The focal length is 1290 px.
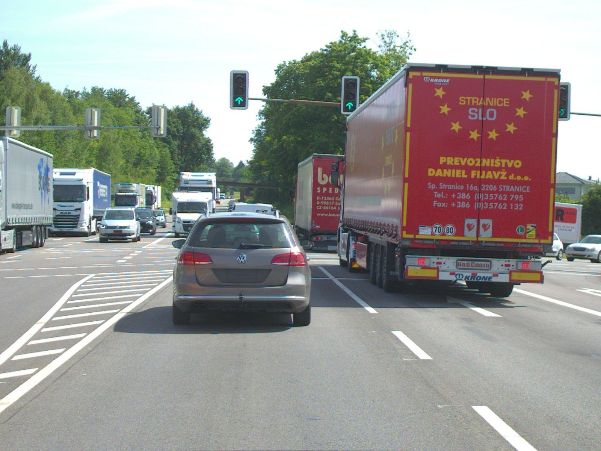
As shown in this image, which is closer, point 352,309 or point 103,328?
point 103,328

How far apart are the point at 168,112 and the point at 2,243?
15.8 m

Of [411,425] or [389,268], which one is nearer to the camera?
[411,425]

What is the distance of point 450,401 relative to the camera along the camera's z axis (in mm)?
10313

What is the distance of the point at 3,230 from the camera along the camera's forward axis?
136 ft

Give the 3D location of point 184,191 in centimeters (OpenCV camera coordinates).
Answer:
(-662, -192, 7327)

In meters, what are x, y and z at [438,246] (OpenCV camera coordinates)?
(2.27, 0.34, 21.14)

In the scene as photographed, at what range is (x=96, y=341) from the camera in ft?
47.8

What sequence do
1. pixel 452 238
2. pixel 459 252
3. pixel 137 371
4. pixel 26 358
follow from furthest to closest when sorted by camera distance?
pixel 459 252 → pixel 452 238 → pixel 26 358 → pixel 137 371

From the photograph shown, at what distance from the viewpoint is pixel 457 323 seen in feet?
57.9

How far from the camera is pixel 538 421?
940 centimetres

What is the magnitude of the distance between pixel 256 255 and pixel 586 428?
263 inches

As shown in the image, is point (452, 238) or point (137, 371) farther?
point (452, 238)

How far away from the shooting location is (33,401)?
395 inches

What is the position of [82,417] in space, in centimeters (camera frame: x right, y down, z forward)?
(-160, 140, 943)

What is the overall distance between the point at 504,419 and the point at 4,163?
34.6m

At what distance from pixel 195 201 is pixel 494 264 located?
52.5 meters

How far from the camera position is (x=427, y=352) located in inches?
540

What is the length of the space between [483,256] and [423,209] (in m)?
2.05

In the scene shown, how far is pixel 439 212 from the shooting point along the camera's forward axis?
2110 cm

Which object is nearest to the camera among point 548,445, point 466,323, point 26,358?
point 548,445

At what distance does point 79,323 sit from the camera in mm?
16936

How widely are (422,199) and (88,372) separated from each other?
9.96m
